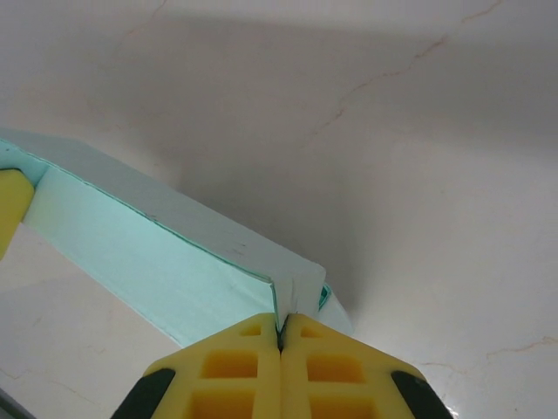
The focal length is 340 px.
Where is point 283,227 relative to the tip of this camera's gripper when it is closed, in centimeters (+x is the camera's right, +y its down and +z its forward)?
(0.3, -2.2, 13.1)

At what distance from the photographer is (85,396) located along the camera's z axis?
0.31m

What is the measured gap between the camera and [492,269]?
18.1cm

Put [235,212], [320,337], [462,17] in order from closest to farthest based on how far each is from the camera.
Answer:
[320,337]
[462,17]
[235,212]

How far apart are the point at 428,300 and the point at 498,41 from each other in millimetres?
143

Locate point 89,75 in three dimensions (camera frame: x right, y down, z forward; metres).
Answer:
(-0.159, -0.113, 0.287)

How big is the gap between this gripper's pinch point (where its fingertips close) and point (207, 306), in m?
0.03

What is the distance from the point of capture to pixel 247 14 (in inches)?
9.01

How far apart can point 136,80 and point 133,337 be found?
207 mm

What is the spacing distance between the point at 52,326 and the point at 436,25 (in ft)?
1.28

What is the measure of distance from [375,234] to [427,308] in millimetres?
51

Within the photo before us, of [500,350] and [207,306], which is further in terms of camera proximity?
[500,350]

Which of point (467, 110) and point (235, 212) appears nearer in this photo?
point (467, 110)

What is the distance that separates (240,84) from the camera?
233 millimetres

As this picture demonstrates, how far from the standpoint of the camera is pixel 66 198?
14.4 cm

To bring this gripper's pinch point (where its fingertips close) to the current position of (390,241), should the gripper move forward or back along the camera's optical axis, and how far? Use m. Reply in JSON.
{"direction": "forward", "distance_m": 0.106}

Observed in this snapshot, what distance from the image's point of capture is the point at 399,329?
0.657 ft

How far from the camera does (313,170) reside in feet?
0.71

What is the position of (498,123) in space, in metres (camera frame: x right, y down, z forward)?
(0.115, -0.045, 0.177)

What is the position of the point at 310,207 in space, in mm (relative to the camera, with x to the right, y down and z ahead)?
(21, -1, 218)

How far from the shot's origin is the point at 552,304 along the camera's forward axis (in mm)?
171

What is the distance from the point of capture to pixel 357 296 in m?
0.21

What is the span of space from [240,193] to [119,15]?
0.18 metres

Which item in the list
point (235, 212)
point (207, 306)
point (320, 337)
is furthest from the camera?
point (235, 212)

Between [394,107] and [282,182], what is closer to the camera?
[394,107]

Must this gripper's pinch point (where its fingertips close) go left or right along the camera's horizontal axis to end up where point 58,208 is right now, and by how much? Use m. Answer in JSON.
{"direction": "left", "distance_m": 0.095}

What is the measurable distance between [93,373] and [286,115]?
0.28 meters
